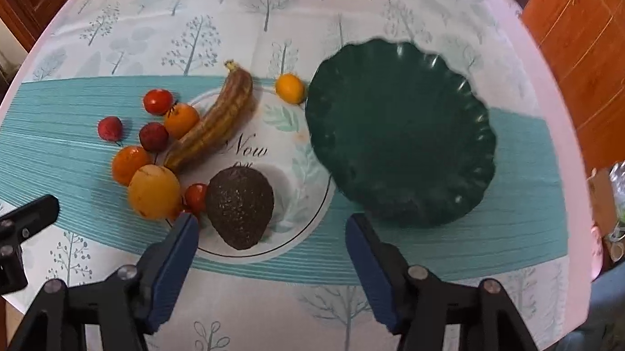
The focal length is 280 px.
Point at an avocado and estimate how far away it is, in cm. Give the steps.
Position in the image: (239, 206)
Edge pixels: (214, 176), (265, 231)
Span in the image = √((265 - 214)² + (231 - 176)²) = 75 px
Physical span ≈ 6.5 cm
Distance from the camera = focal length × physical span / span in the image = 280 × 6.5 / 75 = 24.3 cm
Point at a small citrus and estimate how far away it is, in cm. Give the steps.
Position in the image: (290, 88)
Edge pixels: (276, 81), (305, 95)
Span in the image = √((305 - 276)² + (95 - 81)²) = 32 px
Physical span ≈ 3.7 cm
Distance from the camera = focal length × physical span / span in the image = 280 × 3.7 / 32 = 32.4 cm
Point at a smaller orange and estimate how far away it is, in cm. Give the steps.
Position in the image: (181, 120)
Edge pixels: (167, 132), (192, 107)
Span in the image = √((192 - 167)² + (132 - 107)²) = 35 px
Physical span ≈ 3.8 cm
Distance from the camera = focal length × physical span / span in the image = 280 × 3.8 / 35 = 30.4 cm
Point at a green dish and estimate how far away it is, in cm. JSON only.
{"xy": [401, 132], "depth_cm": 28.7}
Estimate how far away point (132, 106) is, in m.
0.330
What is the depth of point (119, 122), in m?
0.297
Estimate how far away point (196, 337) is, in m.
0.212
